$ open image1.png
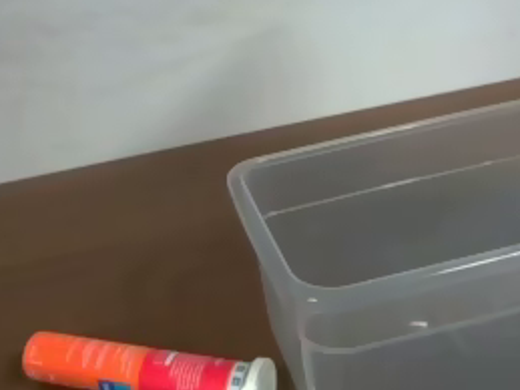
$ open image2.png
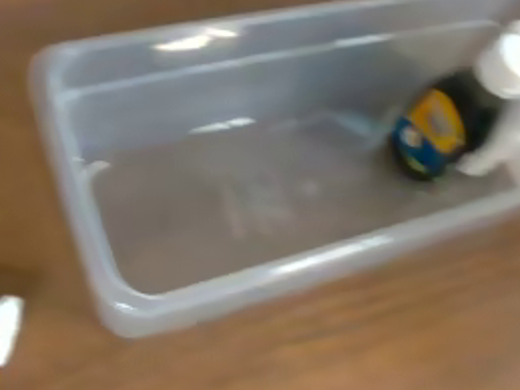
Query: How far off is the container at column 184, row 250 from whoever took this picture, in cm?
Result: ~37.9 centimeters
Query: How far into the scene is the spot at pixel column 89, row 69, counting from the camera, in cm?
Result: ~31.0 centimeters
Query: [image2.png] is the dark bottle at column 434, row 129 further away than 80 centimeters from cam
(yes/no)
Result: no
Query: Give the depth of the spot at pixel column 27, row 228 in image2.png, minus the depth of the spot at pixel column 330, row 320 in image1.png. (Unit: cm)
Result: 10.2 centimeters
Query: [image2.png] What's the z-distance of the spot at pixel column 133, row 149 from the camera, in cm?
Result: ~39.4 centimeters
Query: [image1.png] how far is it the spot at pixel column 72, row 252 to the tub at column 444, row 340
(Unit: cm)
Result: ~30.4 centimeters
